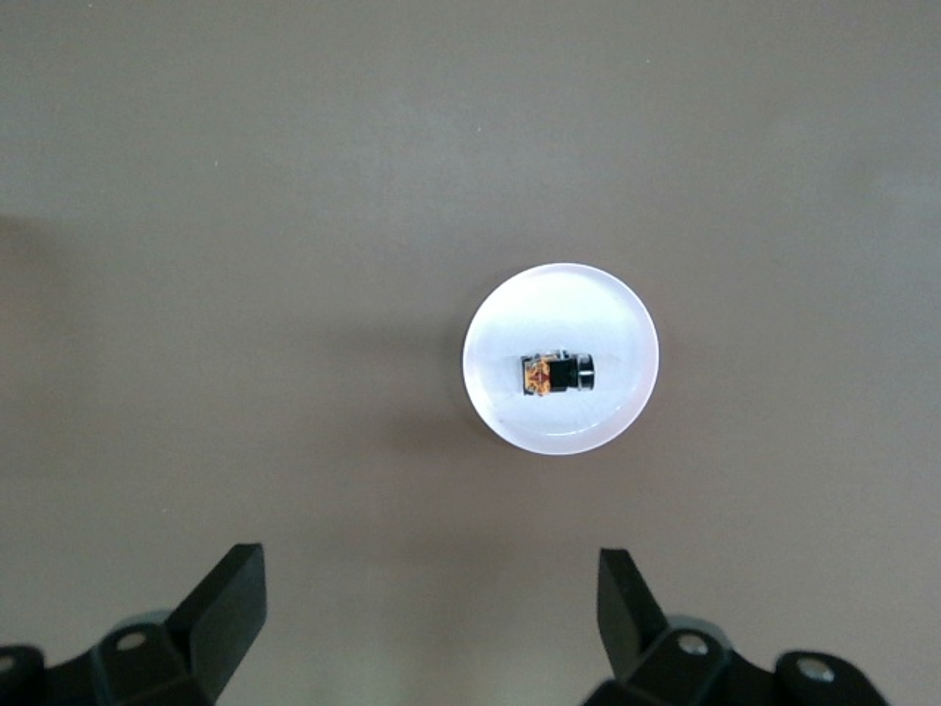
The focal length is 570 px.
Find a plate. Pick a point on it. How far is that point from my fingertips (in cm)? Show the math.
Where the fingertips would meet: at (436, 562), depth ≈ 16.4 cm
Plate: at (569, 308), depth ≈ 54.3 cm
Forward = object depth - fingertip depth = 54.3 - 16.4 = 37.9 cm
Right of the fingertips ≈ 10.2 cm
Down from the fingertips ≈ -10.5 cm
Total distance = sqrt(forward^2 + right^2 + down^2) = sqrt(37.9^2 + 10.2^2 + (-10.5)^2) = 40.6 cm
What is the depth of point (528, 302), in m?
0.540
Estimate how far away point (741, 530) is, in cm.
59.6
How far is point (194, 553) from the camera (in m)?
0.593
